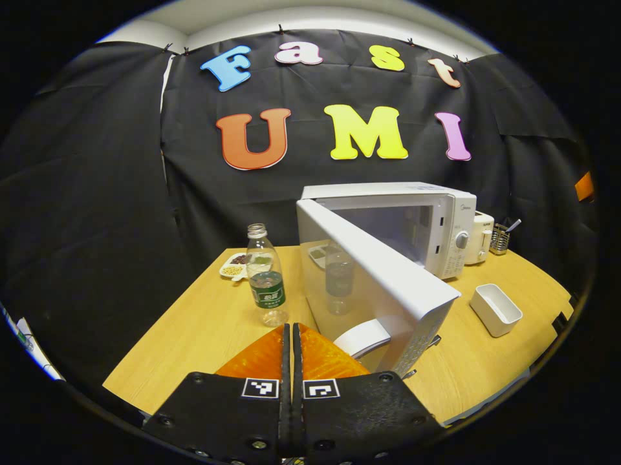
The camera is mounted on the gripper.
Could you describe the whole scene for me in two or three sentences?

A light wooden table holds a white microwave with its door open, a clear plastic bottle with a green label, and a small white container. Behind it hangs a black cloth decorated with large colourful letters. A dark gripper with orange fingers and black-and-white markers reaches in from the bottom.

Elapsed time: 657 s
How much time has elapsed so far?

657 seconds

What's the additional depth of the boxy white microwave oven seen at 402,225 compared with the light wooden table seen at 196,336 in m?

Estimated 0.25 m.

Distance of pixel 209,254 relative to the boxy white microwave oven seen at 402,225 in m?

Straight line: 0.74 m.

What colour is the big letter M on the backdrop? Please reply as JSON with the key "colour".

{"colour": "yellow"}

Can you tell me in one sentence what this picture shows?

A fisheye view from above a gripper shows a wooden table with kitchen items on it, in front of a black curtain with colourful letters.

Tell me how far into the scene pixel 209,254 sits, measured from the camera. (Unit: m)

Approximately 0.79 m.

